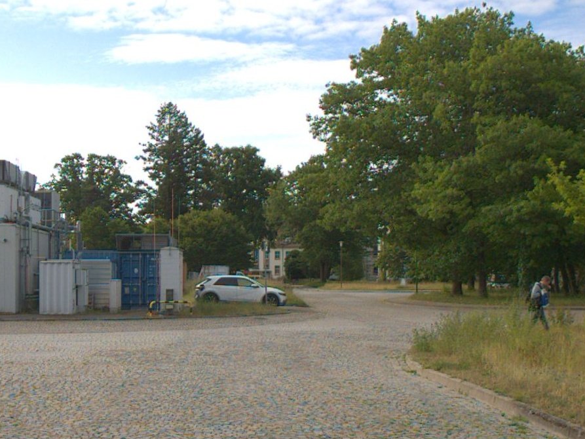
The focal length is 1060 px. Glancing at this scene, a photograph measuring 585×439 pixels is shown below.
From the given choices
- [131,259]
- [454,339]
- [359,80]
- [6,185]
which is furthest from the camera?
[359,80]

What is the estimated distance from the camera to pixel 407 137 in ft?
200

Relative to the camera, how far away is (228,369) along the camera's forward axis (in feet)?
62.1

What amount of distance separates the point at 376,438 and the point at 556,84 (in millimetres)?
48226

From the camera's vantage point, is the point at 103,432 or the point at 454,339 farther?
the point at 454,339

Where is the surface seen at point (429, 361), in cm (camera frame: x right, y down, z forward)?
(260, 259, 2050)

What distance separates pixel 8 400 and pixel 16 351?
26.5ft

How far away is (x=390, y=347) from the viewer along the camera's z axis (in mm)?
26779

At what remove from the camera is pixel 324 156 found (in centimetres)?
6875

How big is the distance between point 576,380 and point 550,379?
488 millimetres

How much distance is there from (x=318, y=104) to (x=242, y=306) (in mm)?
25976

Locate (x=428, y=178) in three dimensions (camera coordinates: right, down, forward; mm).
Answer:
(7276, -2087, 58286)

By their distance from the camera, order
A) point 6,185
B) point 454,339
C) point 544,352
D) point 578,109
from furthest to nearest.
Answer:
1. point 578,109
2. point 6,185
3. point 454,339
4. point 544,352

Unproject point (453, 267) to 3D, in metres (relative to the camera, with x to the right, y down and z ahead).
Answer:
(9.68, 2.79, 65.27)

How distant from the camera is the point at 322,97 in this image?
72.9m

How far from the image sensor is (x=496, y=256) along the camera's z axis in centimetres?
6445

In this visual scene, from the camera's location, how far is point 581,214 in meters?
21.8

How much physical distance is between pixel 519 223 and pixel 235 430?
159 feet

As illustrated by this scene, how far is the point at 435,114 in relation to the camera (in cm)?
5819

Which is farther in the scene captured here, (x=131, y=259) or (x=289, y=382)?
(x=131, y=259)

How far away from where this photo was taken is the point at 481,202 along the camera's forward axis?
210 feet

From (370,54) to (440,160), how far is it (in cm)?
1112

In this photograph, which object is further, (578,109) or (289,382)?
(578,109)
